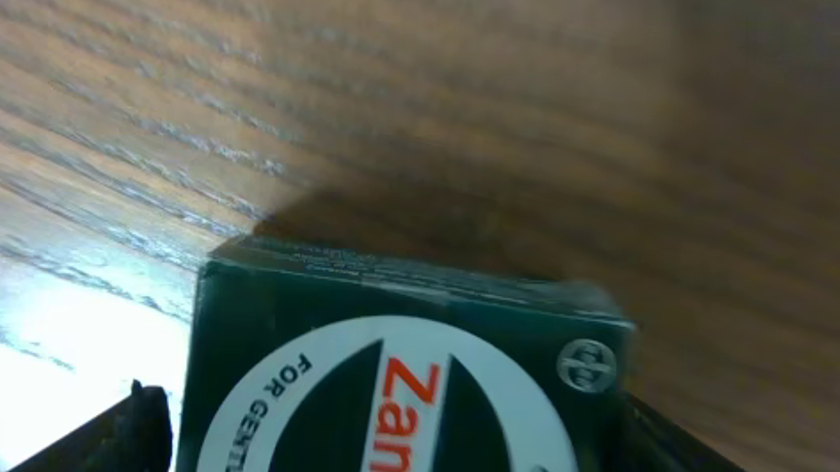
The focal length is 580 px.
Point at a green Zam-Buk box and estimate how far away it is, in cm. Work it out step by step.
Location: (402, 394)
Endpoints: (187, 388), (602, 442)
Size in pixels = √((602 − 187)² + (442 − 388)²) = 418 px
Actual size ≈ 5.8 cm
Depth = focal length × actual size / size in pixels = 580 × 5.8 / 418 = 8.0 cm
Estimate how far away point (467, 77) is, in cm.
10.2
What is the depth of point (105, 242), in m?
0.104
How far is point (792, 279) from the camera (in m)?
0.105
